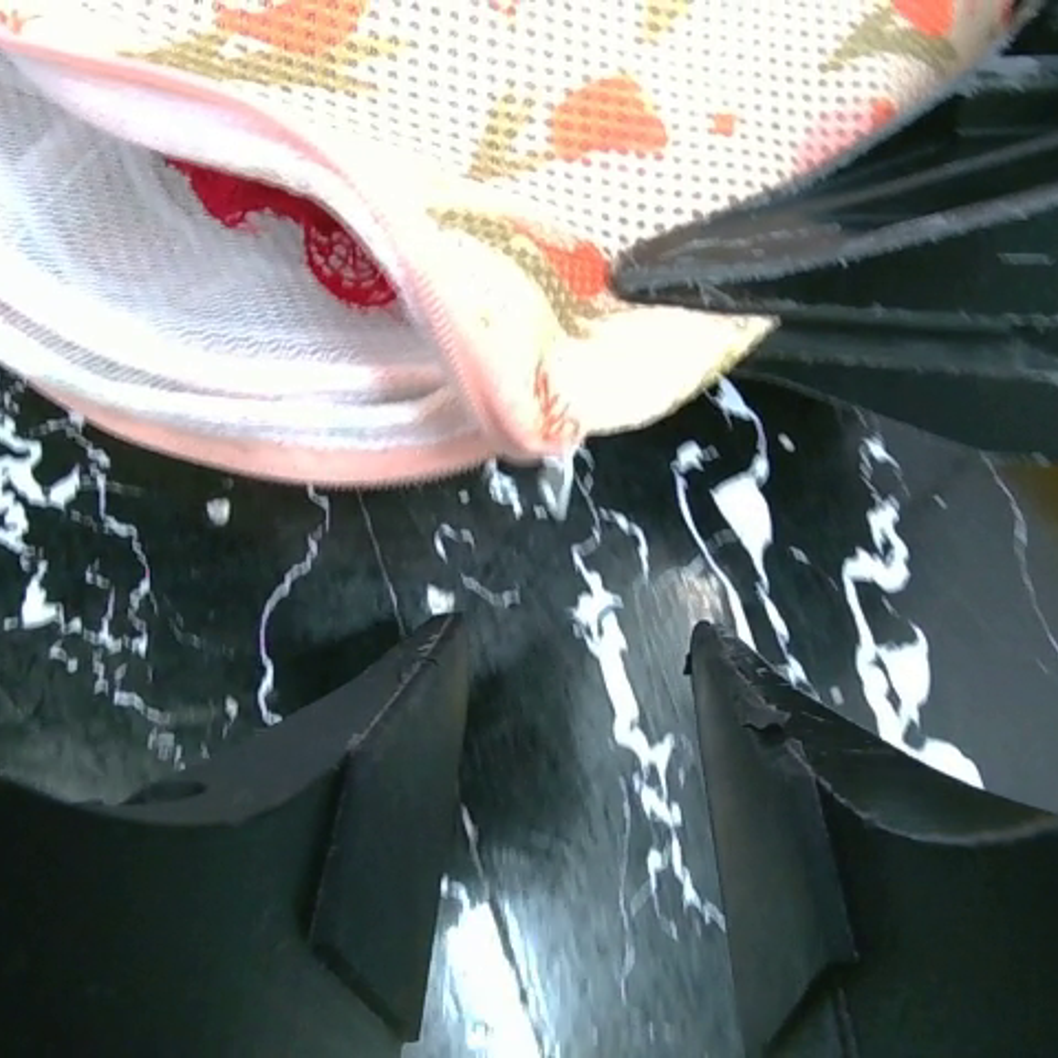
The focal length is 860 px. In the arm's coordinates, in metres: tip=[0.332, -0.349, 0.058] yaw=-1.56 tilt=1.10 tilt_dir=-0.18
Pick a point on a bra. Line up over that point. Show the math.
Bra: at (305, 243)
Where the gripper would land: (515, 661)
Error right in the picture ≈ -0.051 m
Error up in the picture ≈ 0.064 m
Picture right, in the arm's axes = (cos(yaw), sin(yaw)) = (cos(-1.56), sin(-1.56)) = (0.011, -1.000)
Picture up, in the arm's axes = (-sin(yaw), cos(yaw)) = (1.000, 0.011)
Move = error right × picture right + error up × picture up = -0.051 × (0.011, -1.000) + 0.064 × (1.000, 0.011) = (0.063, 0.052) m
New position = tip + move = (0.332, -0.349) + (0.063, 0.052) = (0.395, -0.297) m
Length of the move = √(0.063² + 0.052²) = 0.082 m
Lined up to begin with (within 0.02 m)? 0.082 ≥ 0.02, so no
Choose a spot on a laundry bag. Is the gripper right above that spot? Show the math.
Laundry bag: at (613, 89)
Where the gripper would land: (515, 661)
Error right in the picture ≈ -0.001 m
Error up in the picture ≈ 0.100 m
Picture right, in the arm's axes = (cos(yaw), sin(yaw)) = (cos(-1.56), sin(-1.56)) = (0.011, -1.000)
Picture up, in the arm's axes = (-sin(yaw), cos(yaw)) = (1.000, 0.011)
Move = error right × picture right + error up × picture up = -0.001 × (0.011, -1.000) + 0.100 × (1.000, 0.011) = (0.100, 0.002) m
New position = tip + move = (0.332, -0.349) + (0.100, 0.002) = (0.432, -0.347) m
Length of the move = √(0.100² + 0.002²) = 0.100 m
Lined up (within 0.02 m)? 0.100 ≥ 0.02, so no
